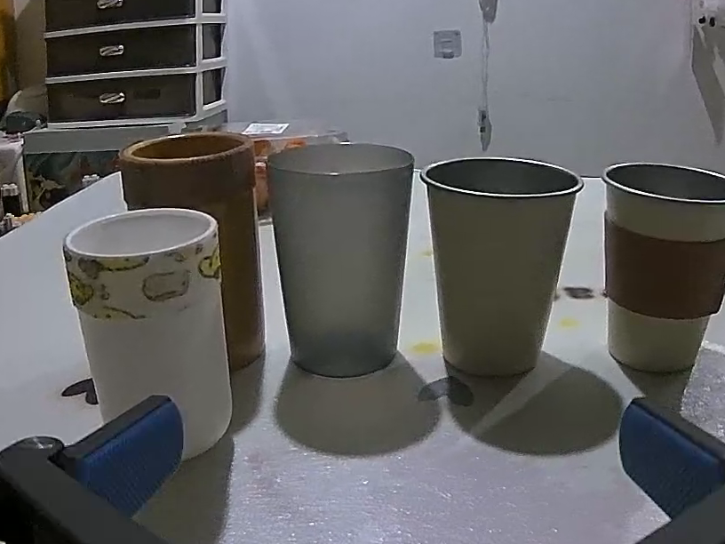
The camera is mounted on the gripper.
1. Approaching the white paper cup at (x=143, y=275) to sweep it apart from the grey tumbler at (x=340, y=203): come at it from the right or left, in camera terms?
right
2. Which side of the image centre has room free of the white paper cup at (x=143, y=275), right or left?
right
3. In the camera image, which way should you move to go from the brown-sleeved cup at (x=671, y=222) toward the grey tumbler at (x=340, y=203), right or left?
left
